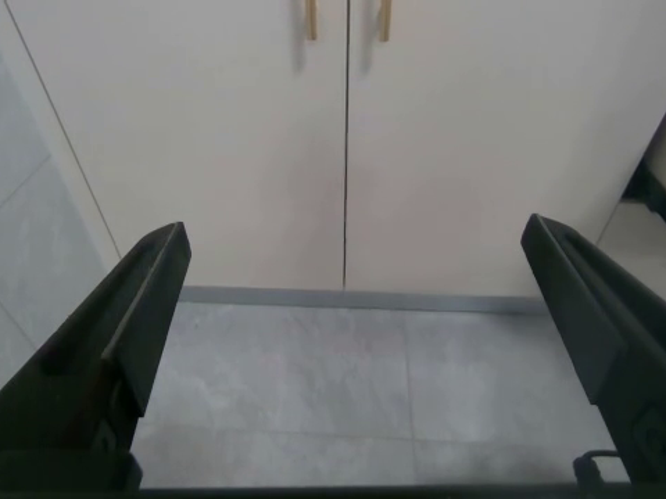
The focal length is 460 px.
Guess how far the cabinet doors near (347, 125) is from the lens. [metres] -> 0.645 m.
So how far is point (355, 233) from the cabinet doors near (347, 125), in metres? -> 0.206 m.
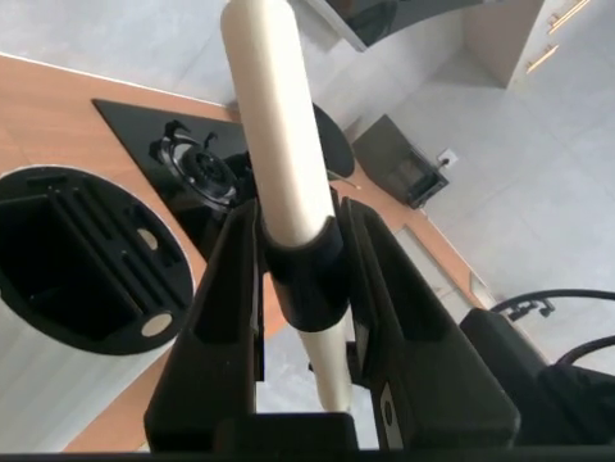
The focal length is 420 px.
Guess how far point (505, 290) is from the lens. [metres] -> 2.044 m.
So how far is point (132, 298) from point (579, 218), in metres? -> 2.139 m.
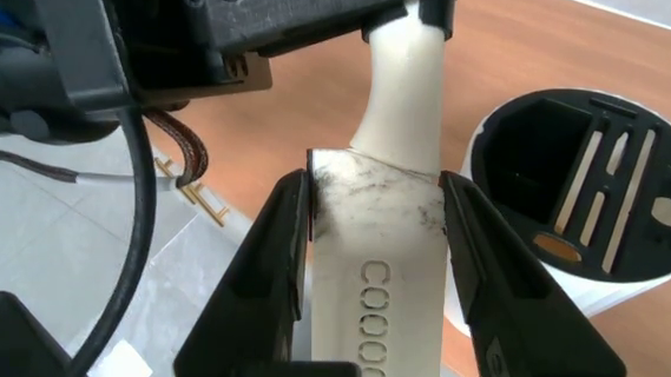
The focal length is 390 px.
Guess how far the scuffed blade near (377, 235) is from the lens. [metres] -> 0.120 m.
So how far is the scuffed blade near (377, 235) from point (336, 6), in metres? -> 0.067 m.
